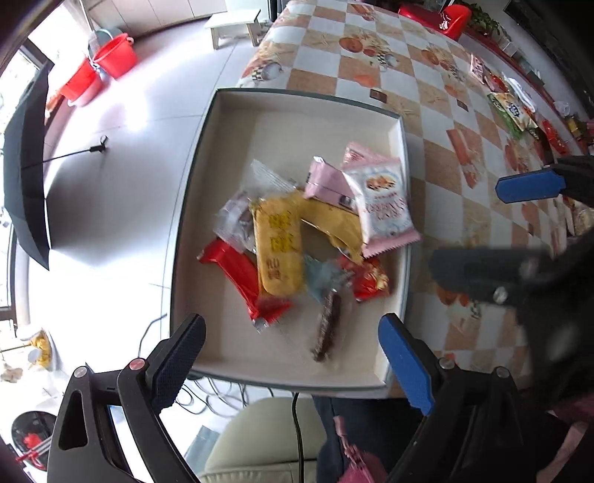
Check if the point at (160,203) is closer to camera than the point at (198,373). Return JSON.
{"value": false}
Which is closer to where the photo was taken from, the point at (402,203) or the point at (337,358)? Return JSON.
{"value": "point at (402,203)"}
What's the distance from my viewpoint to the point at (214,68)? In inches, please. Return JSON.
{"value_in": 33.9}
How far is the point at (334,262) from me, looking through this camera? In inches, please. Return JSON.
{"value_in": 7.8}
Check: the point at (451,200) nearer than 5 inches to camera? Return JSON.
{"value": false}
